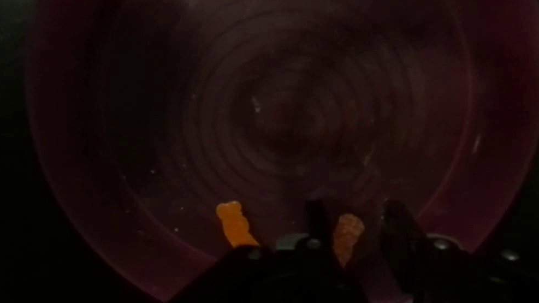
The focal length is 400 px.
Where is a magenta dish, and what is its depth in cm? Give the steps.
Pixel: (511, 102)
Edge pixels: (36, 149), (535, 149)
Size in the image = 535 - 36 = 499 px
Physical size ~ 20.2 cm
Depth = focal length * physical size / size in the image = 400 * 20.2 / 499 = 16.2 cm
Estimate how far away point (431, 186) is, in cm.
17.7
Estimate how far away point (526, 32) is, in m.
0.151
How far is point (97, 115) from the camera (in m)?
0.160
